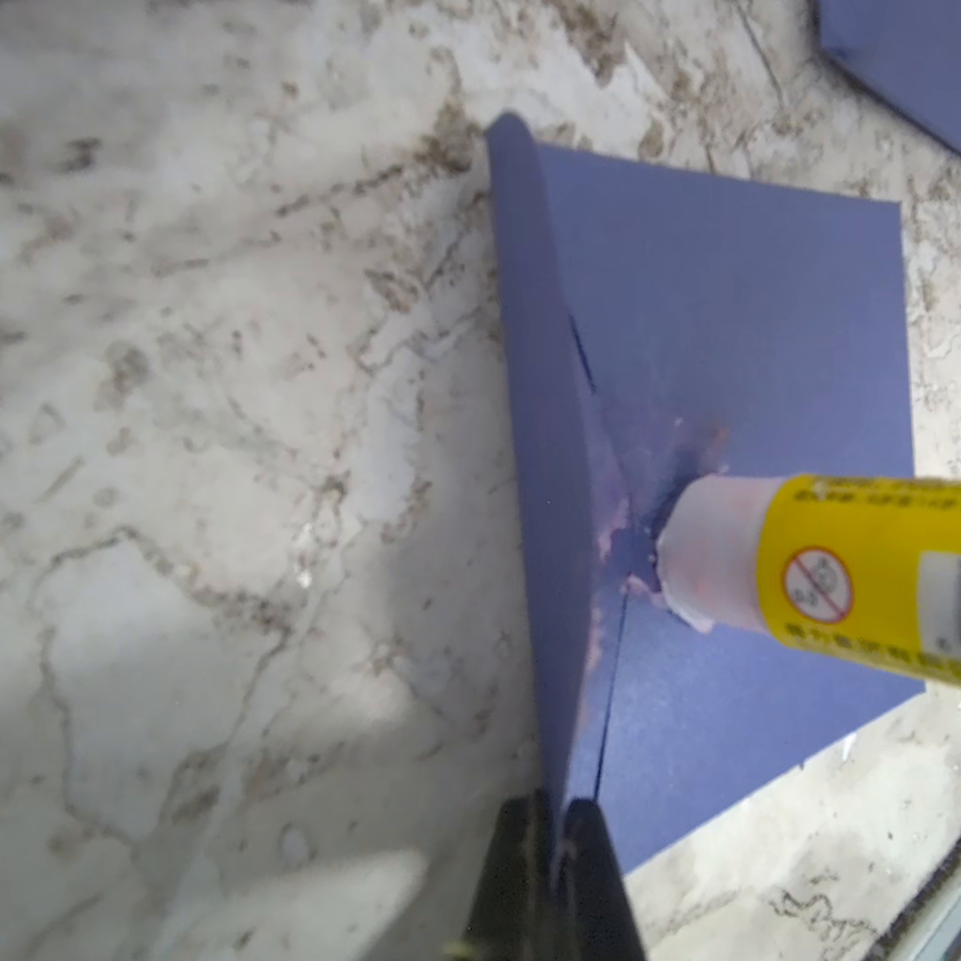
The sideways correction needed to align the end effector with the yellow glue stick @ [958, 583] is 4.3 cm to the right.
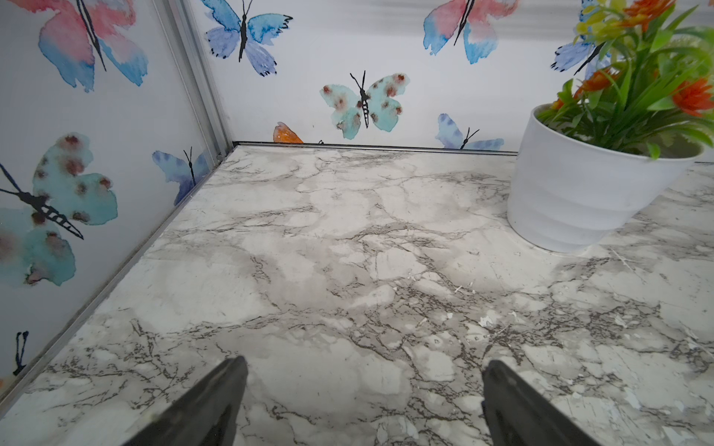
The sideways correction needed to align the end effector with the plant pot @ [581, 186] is 19.2 cm to the right.
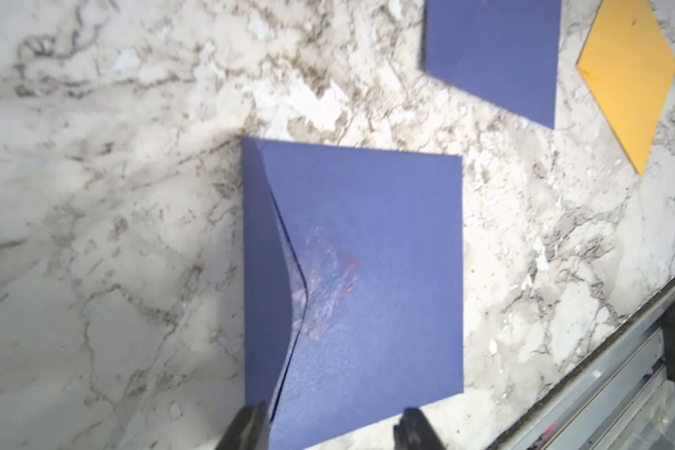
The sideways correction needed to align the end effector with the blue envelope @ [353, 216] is 1.1 cm to the right.
